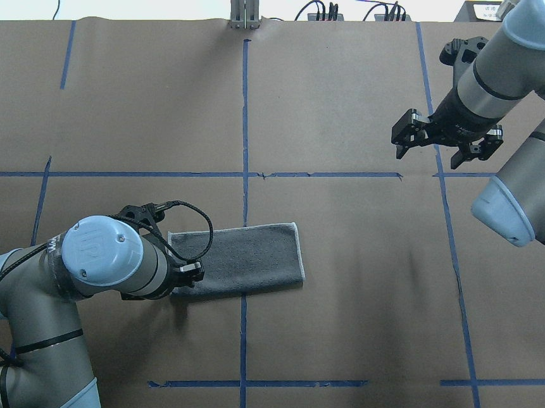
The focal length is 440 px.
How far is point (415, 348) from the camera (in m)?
0.784
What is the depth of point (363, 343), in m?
0.785
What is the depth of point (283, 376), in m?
0.762
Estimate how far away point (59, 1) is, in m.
1.195
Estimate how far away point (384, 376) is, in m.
0.761
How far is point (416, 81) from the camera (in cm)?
98.1
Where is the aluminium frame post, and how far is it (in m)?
(244, 14), 0.990 m
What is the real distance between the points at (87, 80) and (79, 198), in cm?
28.6
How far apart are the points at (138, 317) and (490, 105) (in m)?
0.637
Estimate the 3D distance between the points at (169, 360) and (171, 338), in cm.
3.9
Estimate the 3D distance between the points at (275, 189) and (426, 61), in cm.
46.7
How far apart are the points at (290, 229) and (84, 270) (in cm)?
45.3
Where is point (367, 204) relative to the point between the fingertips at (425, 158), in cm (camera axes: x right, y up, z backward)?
-5.9, -6.8, -14.7
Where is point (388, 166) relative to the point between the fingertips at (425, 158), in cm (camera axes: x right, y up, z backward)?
-1.0, 1.1, -17.2
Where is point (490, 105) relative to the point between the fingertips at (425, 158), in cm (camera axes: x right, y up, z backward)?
0.2, 3.3, 19.8
